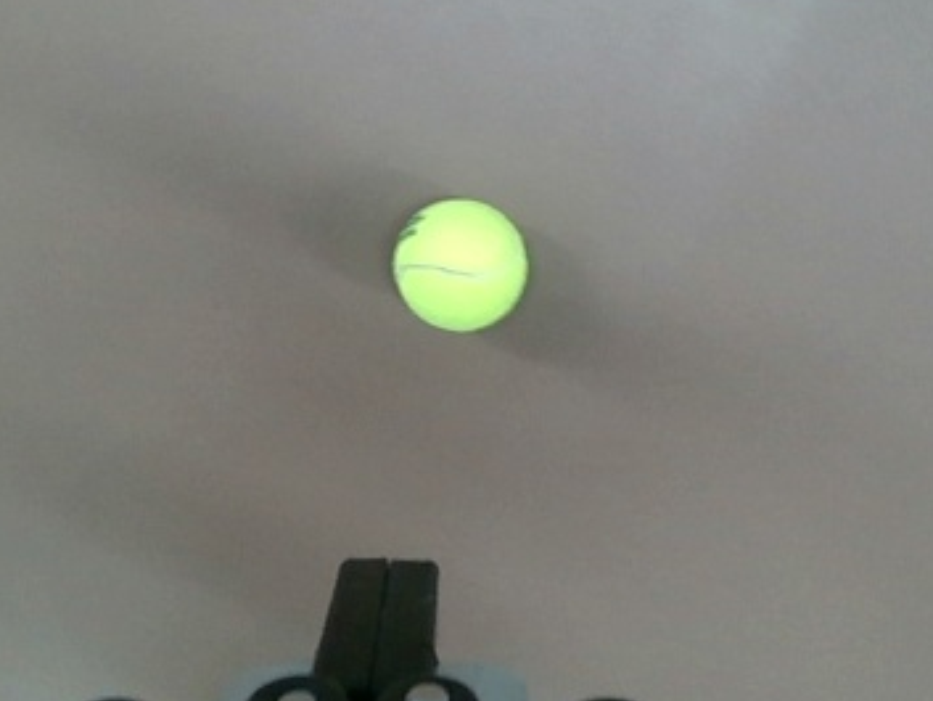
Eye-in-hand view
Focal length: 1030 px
1. Let's figure out how wide the ball at pixel (x=458, y=268) is.
To grasp the ball at pixel (x=458, y=268), the gripper must open about 65 millimeters.
